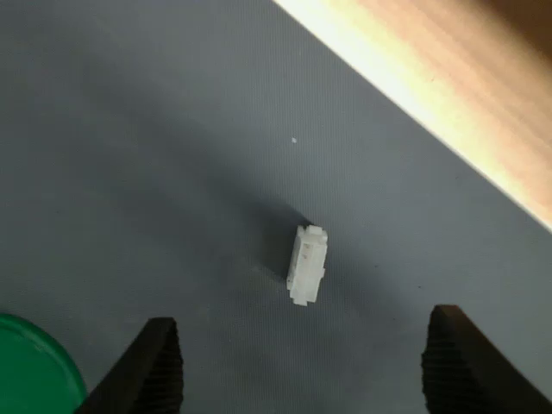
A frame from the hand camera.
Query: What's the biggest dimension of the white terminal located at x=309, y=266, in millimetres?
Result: I'd guess 32 millimetres.
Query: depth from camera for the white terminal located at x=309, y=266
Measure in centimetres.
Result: Roughly 20.0 centimetres.
